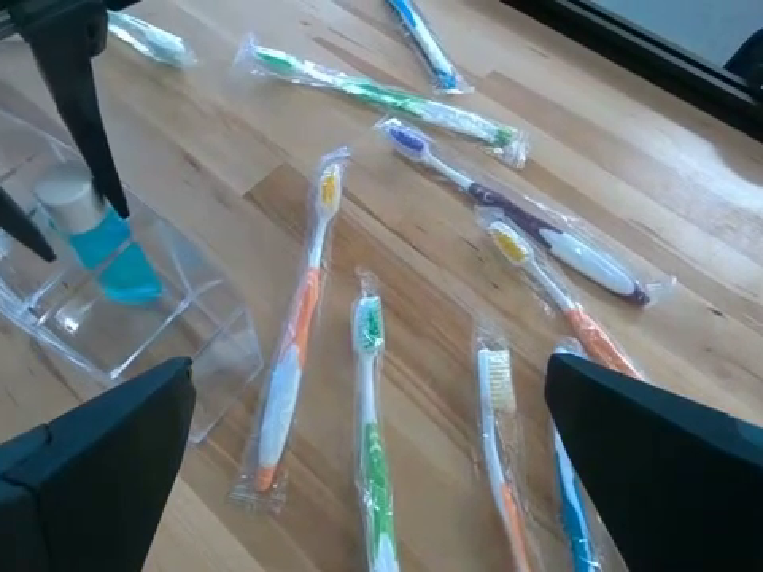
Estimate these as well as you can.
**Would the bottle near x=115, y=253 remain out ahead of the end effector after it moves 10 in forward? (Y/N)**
N.

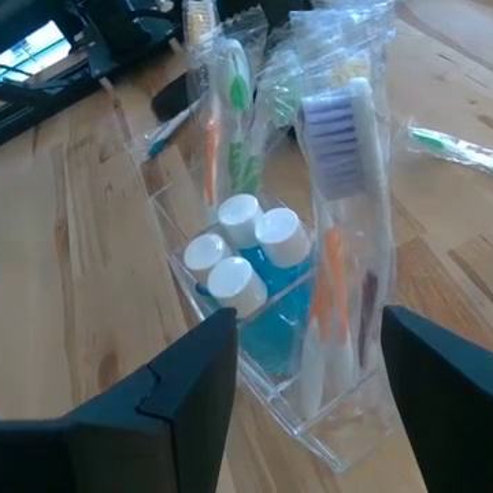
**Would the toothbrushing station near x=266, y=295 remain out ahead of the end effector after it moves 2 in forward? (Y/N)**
Y.

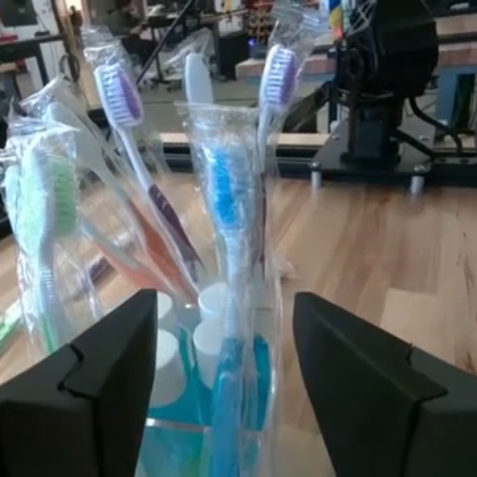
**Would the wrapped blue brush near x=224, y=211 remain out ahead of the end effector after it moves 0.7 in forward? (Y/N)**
Y.

